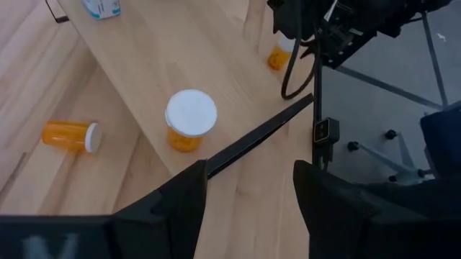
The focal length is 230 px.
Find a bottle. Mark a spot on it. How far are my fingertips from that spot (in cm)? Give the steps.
Where the fingertips would meet: pixel (253, 172), depth ~ 11.0 cm
Bottle: pixel (75, 136), depth ~ 33.8 cm
Ahead = object depth - fingertip depth = 33.8 - 11.0 = 22.8 cm
Right of the fingertips ~ -23.8 cm
Down from the fingertips ~ -1.2 cm
Distance = sqrt(ahead**2 + right**2 + down**2) = sqrt(22.8**2 + (-23.8)**2 + (-1.2)**2) = 33.0 cm
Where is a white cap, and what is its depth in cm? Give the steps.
Location: (191, 112)
Opposite edges: (166, 113), (216, 113)
Span in pixels = 216 - 166 = 50 px
Real span ~ 4.4 cm
Distance from the camera = focal length * real span / span in pixels = 230 * 4.4 / 50 = 20.2 cm
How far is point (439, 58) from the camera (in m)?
2.264
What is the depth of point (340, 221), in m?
0.070
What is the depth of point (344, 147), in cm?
153.9
